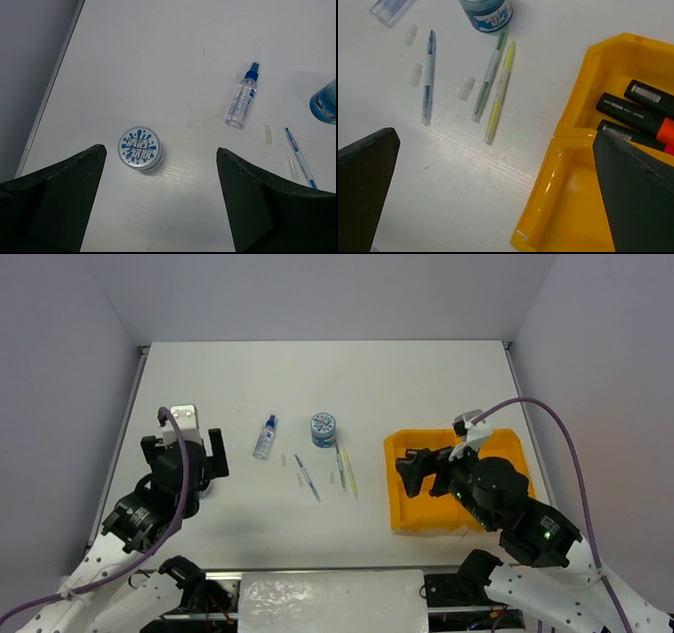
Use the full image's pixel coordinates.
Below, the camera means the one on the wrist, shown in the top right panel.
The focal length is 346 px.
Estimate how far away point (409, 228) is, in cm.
40.5
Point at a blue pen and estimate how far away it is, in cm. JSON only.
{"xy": [429, 76], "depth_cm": 47.5}
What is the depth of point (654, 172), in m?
0.094
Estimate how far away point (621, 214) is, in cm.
11.5
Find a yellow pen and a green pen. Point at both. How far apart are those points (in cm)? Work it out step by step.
Yellow pen: pixel (500, 91), depth ~ 44.1 cm
Green pen: pixel (489, 76), depth ~ 45.2 cm
Offset in the image plane ~ 2.4 cm
Depth offset = 45.2 - 44.1 = 1.1 cm
Distance = sqrt(offset in the image plane**2 + depth offset**2) = sqrt(2.4**2 + 1.1**2) = 2.6 cm
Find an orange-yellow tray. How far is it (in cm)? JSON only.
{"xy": [570, 148], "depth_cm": 34.4}
